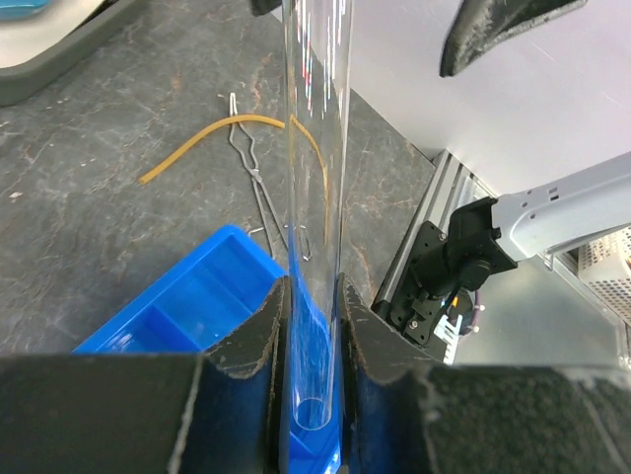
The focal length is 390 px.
is the spot at column 537, row 316 closer than 1.3 m to the camera
Yes or no?
yes
Give me the range from the camera to the spot at column 482, row 152.
approximately 0.718 m
Estimate how far from the lens the spot at column 12, row 243 is.
approximately 0.322 m
How long would a straight line from the spot at column 482, row 152 to the spot at column 160, row 221 be?
approximately 0.585 m
The spot at column 268, row 187 is how far from the camera?
approximately 0.488 m
